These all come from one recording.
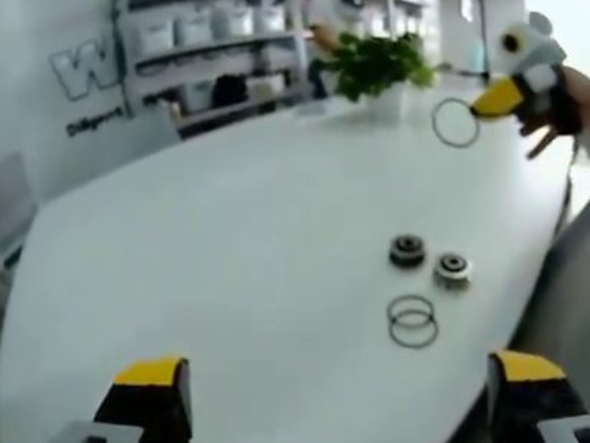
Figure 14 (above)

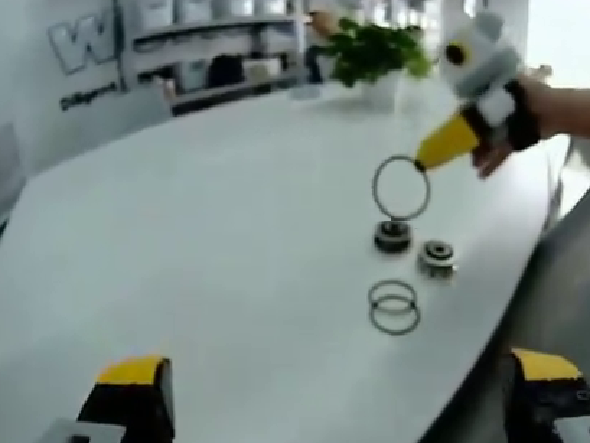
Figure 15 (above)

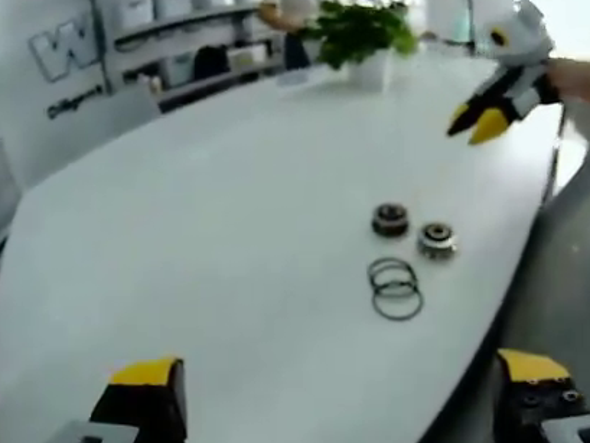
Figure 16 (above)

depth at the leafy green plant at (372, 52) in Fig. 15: 0.802 meters
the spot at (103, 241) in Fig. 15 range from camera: 0.395 meters
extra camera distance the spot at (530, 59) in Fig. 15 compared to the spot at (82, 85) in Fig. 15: 1.405 meters
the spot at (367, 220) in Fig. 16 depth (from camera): 0.350 meters
